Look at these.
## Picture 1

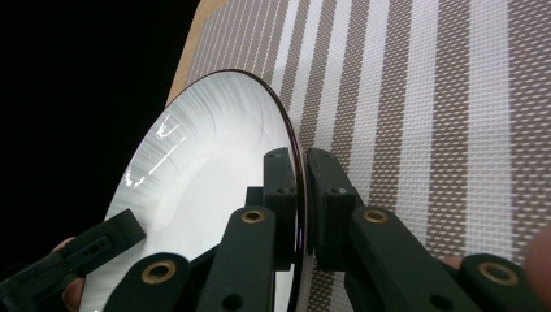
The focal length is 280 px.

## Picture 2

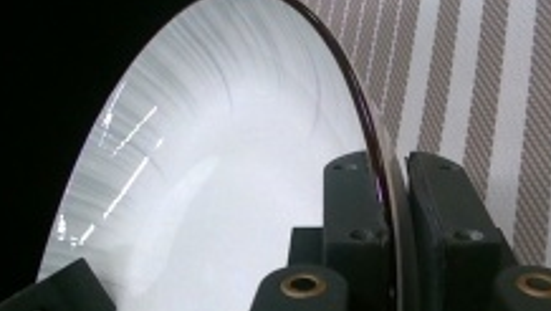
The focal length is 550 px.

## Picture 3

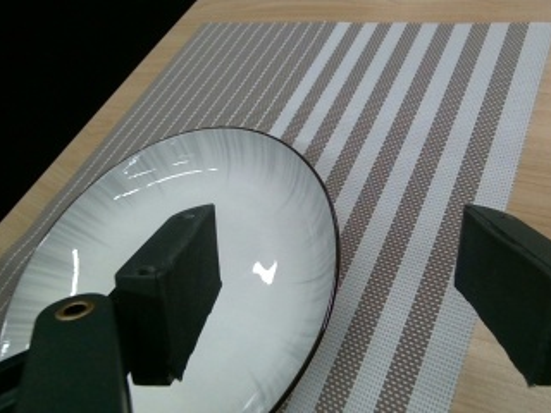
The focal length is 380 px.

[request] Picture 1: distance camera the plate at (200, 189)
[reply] 194 mm
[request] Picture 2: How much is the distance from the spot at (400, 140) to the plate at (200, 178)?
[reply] 79 mm
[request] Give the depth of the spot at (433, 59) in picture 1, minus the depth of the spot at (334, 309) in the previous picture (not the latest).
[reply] 49 mm
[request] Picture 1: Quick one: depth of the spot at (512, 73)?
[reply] 93 mm
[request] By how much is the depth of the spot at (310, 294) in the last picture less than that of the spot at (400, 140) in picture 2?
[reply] 43 mm
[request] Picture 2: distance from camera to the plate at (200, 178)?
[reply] 205 mm
